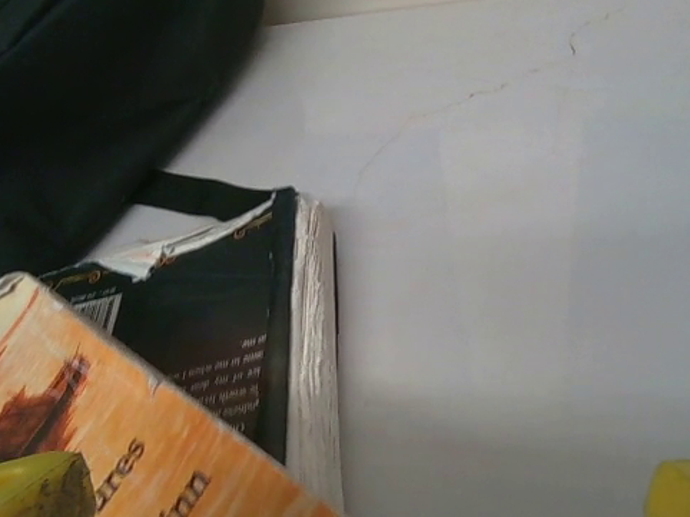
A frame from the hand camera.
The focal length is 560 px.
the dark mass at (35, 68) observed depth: 25.3 centimetres
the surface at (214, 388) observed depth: 18.7 centimetres
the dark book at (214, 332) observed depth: 20.6 centimetres
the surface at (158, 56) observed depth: 31.5 centimetres
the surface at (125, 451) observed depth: 14.9 centimetres
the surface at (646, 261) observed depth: 20.3 centimetres
